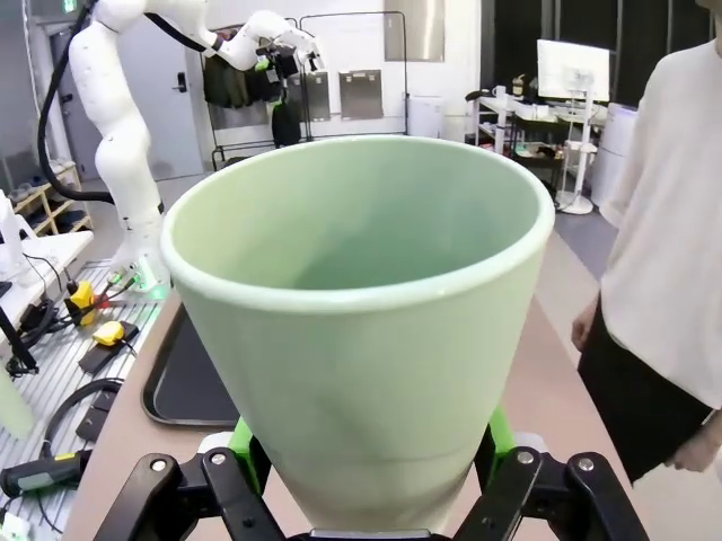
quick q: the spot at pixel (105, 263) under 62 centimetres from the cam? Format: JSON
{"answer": false}

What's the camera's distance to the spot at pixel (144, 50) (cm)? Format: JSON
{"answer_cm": 308.6}

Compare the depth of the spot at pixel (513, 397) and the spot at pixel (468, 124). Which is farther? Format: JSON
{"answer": "spot at pixel (468, 124)"}

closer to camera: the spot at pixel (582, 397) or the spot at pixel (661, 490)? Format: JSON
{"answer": "spot at pixel (582, 397)"}

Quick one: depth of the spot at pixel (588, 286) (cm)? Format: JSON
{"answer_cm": 209.9}

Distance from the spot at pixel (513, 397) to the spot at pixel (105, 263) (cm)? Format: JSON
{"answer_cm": 112.1}

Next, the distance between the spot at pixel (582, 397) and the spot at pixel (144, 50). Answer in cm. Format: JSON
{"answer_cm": 425.1}

